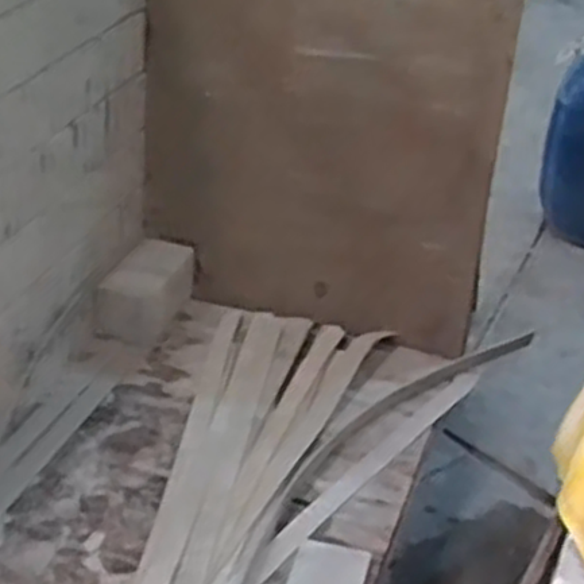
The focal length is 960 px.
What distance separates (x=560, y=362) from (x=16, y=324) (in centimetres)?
115.4

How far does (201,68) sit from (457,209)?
0.494m

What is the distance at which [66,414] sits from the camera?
1.589 m

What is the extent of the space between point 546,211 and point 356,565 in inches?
51.19

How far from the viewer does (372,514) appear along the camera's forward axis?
4.680 ft

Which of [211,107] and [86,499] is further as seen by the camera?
[211,107]

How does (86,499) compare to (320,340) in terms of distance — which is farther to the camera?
(320,340)

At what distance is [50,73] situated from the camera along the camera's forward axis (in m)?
1.426

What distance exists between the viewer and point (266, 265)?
1.791 m

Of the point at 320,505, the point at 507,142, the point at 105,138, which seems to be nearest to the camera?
the point at 320,505

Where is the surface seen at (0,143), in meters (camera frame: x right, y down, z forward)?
(-0.400, -0.205, 1.357)

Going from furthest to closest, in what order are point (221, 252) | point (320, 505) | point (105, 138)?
point (221, 252), point (105, 138), point (320, 505)

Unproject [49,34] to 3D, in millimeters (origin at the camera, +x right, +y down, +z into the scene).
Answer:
(-344, -367, 1398)

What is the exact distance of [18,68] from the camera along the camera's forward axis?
1.351 metres

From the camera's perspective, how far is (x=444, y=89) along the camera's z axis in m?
1.516

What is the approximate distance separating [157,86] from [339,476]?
738 mm

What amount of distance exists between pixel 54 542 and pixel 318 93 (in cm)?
81.1

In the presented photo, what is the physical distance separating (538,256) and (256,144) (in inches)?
39.53

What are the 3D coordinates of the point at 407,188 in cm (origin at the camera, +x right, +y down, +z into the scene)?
(19.7, -17.6, 162.7)

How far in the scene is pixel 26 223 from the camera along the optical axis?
146.6 cm

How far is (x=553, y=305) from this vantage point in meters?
2.125

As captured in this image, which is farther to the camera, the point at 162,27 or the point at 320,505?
the point at 162,27

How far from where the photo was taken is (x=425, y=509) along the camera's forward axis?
5.765ft
